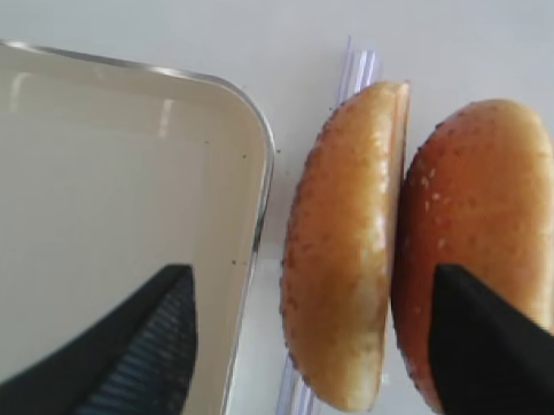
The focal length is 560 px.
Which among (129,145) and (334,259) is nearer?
(334,259)

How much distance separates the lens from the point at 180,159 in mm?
232

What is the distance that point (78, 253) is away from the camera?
243 mm

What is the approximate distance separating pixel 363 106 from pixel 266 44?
3.70 inches

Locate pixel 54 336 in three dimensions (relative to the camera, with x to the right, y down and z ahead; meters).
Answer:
(-0.094, 0.054, 0.248)

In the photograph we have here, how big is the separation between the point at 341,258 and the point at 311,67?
116mm

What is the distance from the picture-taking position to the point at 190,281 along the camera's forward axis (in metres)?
0.12

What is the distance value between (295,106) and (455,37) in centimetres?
6.7

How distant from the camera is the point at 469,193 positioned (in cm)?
13.3

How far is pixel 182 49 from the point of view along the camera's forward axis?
0.23 metres

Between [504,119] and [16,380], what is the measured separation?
0.12 meters

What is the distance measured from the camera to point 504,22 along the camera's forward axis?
0.20m

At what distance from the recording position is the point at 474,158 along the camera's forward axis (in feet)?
0.45

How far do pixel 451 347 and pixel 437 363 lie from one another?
1.1cm

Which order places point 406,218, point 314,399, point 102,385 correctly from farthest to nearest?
point 314,399 → point 406,218 → point 102,385

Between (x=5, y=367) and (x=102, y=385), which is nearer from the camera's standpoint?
(x=102, y=385)

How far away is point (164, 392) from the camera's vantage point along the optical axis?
0.338 feet

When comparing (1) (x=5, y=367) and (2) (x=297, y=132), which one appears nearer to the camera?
(2) (x=297, y=132)

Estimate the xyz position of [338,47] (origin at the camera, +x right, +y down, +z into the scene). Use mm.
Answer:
(24, -63, 216)

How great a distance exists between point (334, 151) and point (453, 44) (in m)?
0.10

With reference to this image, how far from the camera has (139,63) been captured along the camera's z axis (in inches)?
8.88

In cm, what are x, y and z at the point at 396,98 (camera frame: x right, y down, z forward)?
(3.1, -2.8, 14.1)

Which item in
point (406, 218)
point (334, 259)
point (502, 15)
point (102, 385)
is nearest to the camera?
point (102, 385)
